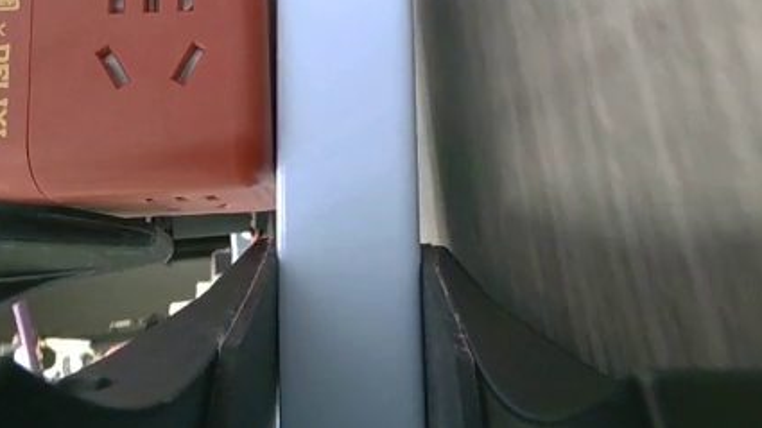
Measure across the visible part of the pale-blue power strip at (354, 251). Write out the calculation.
Physical span ≈ 2.6 cm
Edges: (276, 254), (419, 249)
Span in the image = √((419 − 276)² + (254 − 249)²) = 143 px
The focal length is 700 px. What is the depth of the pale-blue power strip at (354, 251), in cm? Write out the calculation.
Depth = focal length × physical span ÷ span in the image = 700 × 2.6 ÷ 143 = 12.7 cm
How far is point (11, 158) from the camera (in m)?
0.127
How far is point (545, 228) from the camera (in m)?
0.116
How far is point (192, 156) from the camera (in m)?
0.127
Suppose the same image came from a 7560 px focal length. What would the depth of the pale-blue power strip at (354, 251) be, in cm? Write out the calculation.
Depth = focal length × physical span ÷ span in the image = 7560 × 2.6 ÷ 143 = 137.5 cm
